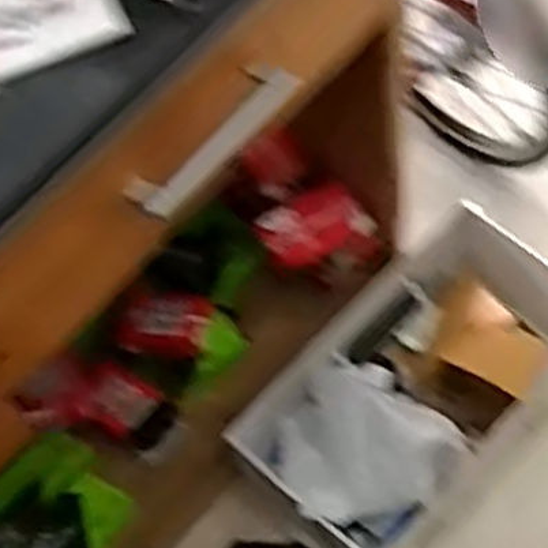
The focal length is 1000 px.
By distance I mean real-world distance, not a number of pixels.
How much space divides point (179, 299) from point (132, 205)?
2.213ft

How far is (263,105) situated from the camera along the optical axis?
904 millimetres

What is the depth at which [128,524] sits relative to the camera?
1.40 metres

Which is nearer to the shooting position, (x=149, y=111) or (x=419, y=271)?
(x=149, y=111)

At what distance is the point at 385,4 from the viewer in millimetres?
1032

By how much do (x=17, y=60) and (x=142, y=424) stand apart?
0.74 m

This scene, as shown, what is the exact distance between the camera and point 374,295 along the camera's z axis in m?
1.49

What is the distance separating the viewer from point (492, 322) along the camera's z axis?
4.641 feet

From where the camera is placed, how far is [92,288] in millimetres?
882

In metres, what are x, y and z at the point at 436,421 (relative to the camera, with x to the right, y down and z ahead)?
(0.221, 0.201, 1.338)

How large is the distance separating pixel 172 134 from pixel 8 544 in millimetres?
716

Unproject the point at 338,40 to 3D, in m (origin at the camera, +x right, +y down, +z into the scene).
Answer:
(0.067, -0.229, 1.024)

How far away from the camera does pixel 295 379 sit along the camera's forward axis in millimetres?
1473

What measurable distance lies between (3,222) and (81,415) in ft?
2.24

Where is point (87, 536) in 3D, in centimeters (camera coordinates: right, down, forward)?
(-24.9, 35.5, 136.9)

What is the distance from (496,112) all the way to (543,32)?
18.3 centimetres

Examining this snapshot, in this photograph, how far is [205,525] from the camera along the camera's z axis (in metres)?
1.49

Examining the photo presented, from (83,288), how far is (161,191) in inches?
4.09

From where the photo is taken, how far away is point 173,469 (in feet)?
4.84
